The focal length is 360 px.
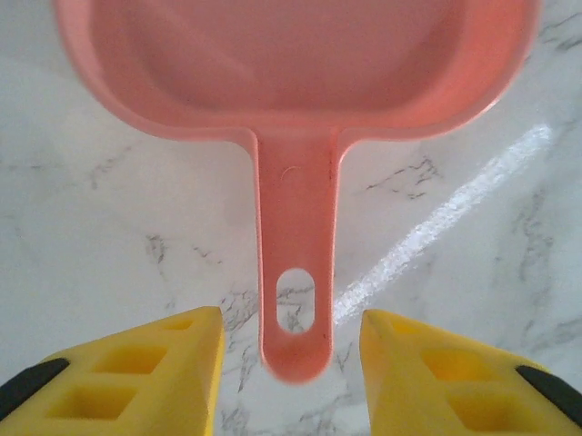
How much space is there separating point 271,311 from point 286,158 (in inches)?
2.03

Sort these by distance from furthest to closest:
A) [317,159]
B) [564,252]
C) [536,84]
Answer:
1. [564,252]
2. [536,84]
3. [317,159]

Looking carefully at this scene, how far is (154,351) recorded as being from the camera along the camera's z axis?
0.231 feet

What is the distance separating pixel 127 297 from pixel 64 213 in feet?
0.150

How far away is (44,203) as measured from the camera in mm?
147

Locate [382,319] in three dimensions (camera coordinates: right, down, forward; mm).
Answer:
(22, 24, 83)

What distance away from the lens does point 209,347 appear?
80 mm

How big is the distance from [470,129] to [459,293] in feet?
0.240

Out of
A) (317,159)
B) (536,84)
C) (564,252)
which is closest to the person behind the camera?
(317,159)

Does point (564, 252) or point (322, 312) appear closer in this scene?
point (322, 312)

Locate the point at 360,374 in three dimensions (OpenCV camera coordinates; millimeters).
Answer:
(35, 79, 176)

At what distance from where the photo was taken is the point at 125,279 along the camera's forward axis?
0.520ft

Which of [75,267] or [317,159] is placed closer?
[317,159]

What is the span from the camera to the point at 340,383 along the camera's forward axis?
177mm

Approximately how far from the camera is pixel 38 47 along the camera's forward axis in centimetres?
12.8

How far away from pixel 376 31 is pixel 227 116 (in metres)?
0.062

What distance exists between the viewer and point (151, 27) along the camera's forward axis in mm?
126

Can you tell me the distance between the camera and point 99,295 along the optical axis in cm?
16.1

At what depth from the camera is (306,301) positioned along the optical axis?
6.39 inches

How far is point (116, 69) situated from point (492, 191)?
148 mm

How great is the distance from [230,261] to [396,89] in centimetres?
9.7

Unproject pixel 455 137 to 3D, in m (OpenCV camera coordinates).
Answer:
(0.065, -0.031, 0.139)
